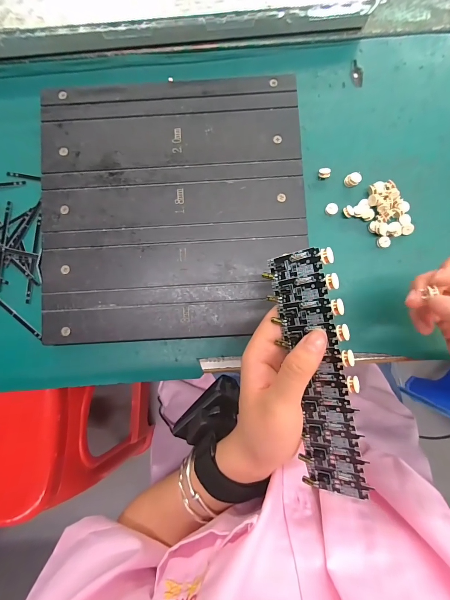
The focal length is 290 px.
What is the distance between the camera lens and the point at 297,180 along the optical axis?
251mm

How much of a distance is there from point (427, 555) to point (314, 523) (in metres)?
0.07

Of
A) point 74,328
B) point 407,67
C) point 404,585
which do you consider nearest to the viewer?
point 404,585

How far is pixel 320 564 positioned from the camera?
0.18 metres

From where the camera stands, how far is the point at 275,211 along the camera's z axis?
0.25 metres

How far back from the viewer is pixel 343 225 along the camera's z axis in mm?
265

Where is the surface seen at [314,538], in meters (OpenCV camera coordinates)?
(0.061, 0.162, 0.197)

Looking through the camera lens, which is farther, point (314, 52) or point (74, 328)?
point (314, 52)

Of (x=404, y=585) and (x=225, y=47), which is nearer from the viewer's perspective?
(x=404, y=585)

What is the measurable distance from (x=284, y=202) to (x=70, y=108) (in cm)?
20.8

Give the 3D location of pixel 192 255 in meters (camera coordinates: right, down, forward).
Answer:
(-0.028, -0.038, 0.248)

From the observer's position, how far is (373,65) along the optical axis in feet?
0.90

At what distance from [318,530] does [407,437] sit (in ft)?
0.74

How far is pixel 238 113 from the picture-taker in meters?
0.26

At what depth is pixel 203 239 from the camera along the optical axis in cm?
25.0

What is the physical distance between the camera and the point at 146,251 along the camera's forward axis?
0.25 m

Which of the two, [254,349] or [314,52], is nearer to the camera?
[254,349]

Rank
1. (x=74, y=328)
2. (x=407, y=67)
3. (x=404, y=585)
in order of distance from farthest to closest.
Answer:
(x=407, y=67), (x=74, y=328), (x=404, y=585)

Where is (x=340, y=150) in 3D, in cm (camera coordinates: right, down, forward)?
(10.8, -14.0, 27.1)

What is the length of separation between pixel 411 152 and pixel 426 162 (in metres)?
0.02

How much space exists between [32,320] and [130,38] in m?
0.26

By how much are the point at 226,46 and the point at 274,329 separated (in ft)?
0.90

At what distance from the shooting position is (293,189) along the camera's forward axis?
0.824ft
